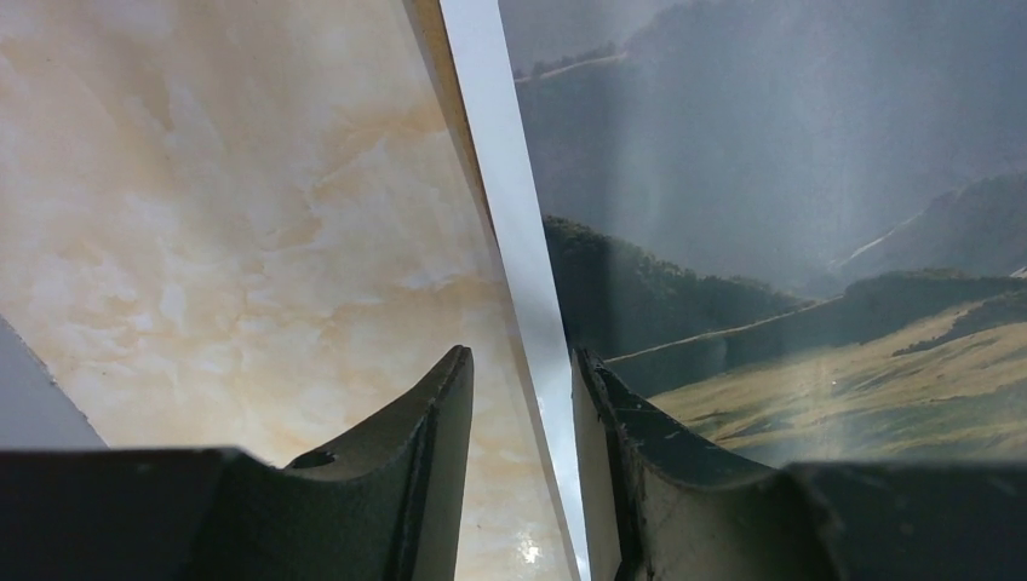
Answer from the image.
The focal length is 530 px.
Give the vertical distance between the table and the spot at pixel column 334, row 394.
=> 0.0 cm
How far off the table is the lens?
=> 13.5 cm
